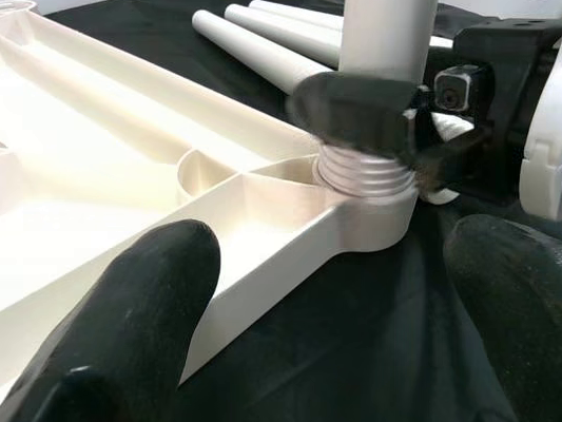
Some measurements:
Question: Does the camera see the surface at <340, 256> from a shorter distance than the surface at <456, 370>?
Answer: nope

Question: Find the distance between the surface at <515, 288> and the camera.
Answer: 71 mm

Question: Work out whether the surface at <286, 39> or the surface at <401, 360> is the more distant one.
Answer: the surface at <286, 39>

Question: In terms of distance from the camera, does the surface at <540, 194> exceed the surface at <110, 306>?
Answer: yep

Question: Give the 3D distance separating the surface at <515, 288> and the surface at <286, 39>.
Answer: 371 mm

